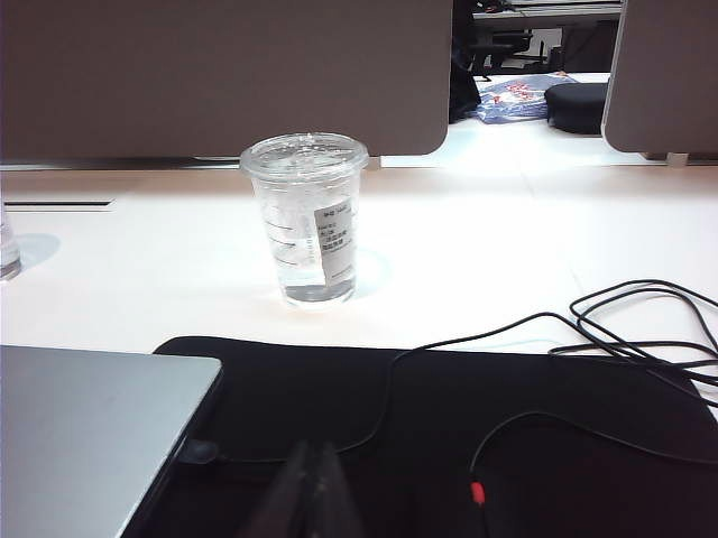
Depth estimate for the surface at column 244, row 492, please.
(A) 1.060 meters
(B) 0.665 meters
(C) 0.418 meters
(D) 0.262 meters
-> D
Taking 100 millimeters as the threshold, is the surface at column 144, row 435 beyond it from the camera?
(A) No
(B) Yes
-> B
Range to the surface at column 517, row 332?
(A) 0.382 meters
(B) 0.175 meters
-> A
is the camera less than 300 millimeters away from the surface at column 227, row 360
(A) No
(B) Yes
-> A
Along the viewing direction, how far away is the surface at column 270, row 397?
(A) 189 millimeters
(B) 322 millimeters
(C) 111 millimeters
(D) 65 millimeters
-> B
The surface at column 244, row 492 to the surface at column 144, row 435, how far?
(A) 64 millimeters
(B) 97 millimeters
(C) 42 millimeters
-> A
